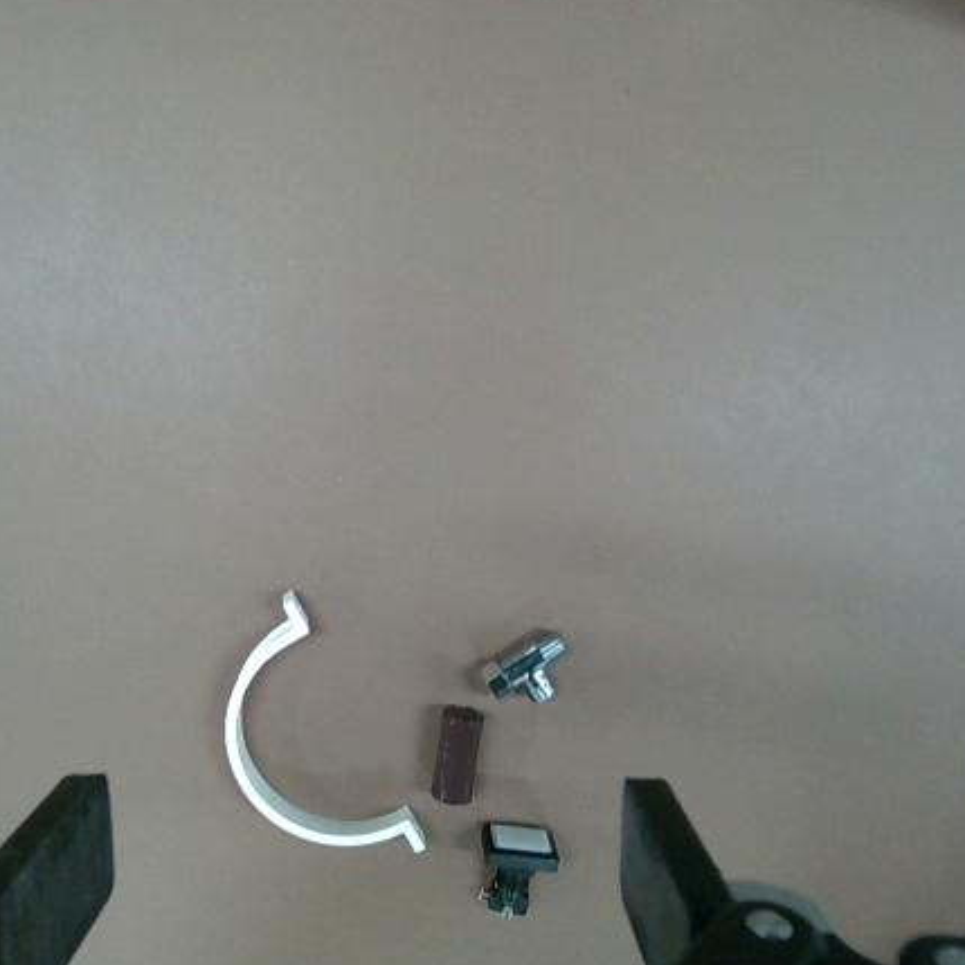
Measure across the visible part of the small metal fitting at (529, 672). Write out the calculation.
True size ≈ 5.6 cm
Opposite edges: (496, 695), (565, 649)
Size in pixels = √((565 - 496)² + (695 - 649)²) = 83 px
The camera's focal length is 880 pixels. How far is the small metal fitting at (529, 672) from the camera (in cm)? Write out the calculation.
Distance from the camera = focal length × true size / size in pixels = 880 × 5.6 / 83 = 59.4 cm
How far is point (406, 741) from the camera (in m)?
0.611
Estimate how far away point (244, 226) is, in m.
0.566
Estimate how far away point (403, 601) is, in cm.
60.0
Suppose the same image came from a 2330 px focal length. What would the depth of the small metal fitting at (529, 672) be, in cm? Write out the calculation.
Distance from the camera = focal length × true size / size in pixels = 2330 × 5.6 / 83 = 157.2 cm
